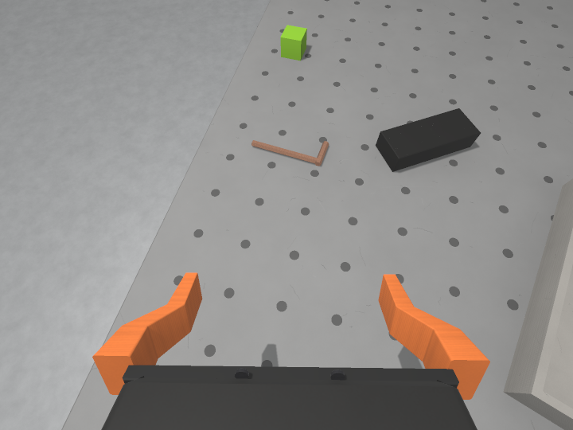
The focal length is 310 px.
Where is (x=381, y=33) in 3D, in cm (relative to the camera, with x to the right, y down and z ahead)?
(14.5, -27.7, 46.7)

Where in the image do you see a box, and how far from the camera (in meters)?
(426,139), 0.335 meters

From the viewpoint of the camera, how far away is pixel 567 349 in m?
0.255

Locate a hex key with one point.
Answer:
[294, 154]

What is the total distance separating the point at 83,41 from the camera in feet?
6.020

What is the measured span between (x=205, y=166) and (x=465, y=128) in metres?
0.295

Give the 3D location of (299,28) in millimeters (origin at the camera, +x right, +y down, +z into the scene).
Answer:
(18, -260, 427)

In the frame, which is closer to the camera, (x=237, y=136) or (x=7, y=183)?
(x=237, y=136)

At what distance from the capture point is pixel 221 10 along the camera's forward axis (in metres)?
1.966

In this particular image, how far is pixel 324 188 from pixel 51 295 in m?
1.238

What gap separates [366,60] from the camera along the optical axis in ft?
1.433

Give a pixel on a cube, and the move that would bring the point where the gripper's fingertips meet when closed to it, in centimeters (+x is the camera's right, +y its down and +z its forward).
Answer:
(294, 42), offset (0.8, -27.4, 25.5)

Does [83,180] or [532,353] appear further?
[83,180]

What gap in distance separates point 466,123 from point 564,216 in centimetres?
13.2

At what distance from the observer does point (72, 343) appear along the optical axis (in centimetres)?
104.2

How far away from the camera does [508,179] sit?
1.110 feet

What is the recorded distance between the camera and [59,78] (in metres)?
1.683

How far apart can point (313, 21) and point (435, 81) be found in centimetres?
21.4

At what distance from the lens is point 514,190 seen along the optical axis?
0.332 m

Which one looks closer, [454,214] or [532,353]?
[532,353]
